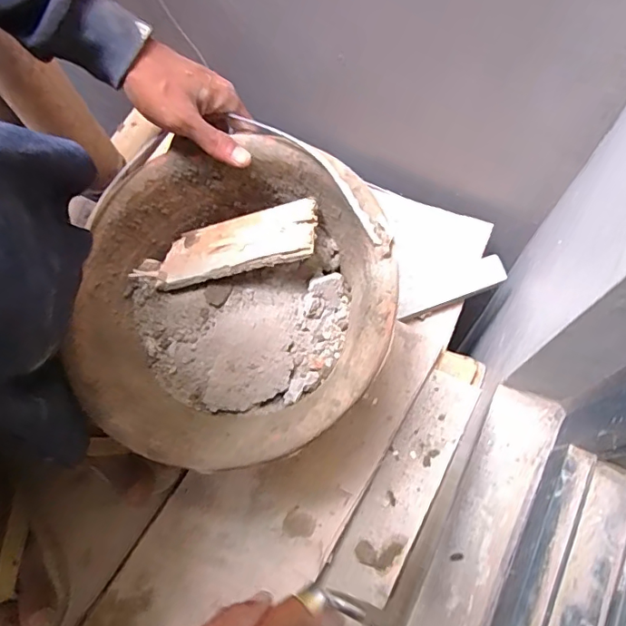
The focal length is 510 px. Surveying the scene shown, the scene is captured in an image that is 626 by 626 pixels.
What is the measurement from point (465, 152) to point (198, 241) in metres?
0.369

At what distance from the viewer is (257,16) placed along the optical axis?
22.79 inches

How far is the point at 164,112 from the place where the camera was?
368 millimetres

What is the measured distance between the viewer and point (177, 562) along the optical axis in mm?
454

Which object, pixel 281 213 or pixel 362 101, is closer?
pixel 281 213

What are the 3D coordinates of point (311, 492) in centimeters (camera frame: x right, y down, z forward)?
(-0.1, 16.5, 46.9)

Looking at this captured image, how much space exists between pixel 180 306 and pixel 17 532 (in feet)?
0.782

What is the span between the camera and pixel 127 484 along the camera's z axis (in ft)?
1.564

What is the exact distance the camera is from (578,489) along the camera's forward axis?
32.9cm

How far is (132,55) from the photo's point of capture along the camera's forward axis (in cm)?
35.9

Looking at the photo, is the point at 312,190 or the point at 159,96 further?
the point at 312,190

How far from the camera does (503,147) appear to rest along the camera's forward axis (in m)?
0.601

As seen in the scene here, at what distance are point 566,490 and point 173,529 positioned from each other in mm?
335

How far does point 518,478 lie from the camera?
37.1cm

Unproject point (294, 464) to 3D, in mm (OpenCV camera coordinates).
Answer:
(-18, 145, 486)

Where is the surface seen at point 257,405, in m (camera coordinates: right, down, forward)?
(-0.046, 0.076, 0.423)

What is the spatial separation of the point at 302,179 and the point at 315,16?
0.257m

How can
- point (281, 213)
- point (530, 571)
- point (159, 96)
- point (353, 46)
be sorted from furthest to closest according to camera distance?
point (353, 46), point (281, 213), point (159, 96), point (530, 571)

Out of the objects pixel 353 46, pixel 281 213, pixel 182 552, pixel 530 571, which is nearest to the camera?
pixel 530 571

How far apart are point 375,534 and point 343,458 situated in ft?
0.242

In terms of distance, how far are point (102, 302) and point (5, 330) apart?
0.250m

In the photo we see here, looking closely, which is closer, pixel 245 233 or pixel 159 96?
pixel 159 96

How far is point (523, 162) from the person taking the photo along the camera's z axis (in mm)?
602
